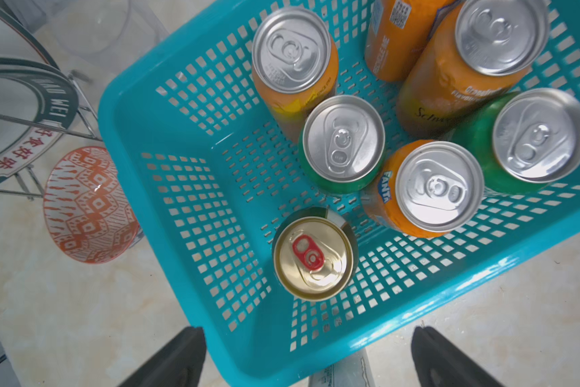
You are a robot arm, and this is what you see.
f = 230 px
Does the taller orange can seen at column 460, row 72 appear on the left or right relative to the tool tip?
Right.
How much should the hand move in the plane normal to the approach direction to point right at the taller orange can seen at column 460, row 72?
Right 103 millimeters and up 94 millimeters.
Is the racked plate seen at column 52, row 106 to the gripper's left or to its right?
Left.
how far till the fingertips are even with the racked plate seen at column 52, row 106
187 millimeters.
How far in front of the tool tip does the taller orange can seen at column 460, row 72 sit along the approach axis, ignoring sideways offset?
105 millimeters.
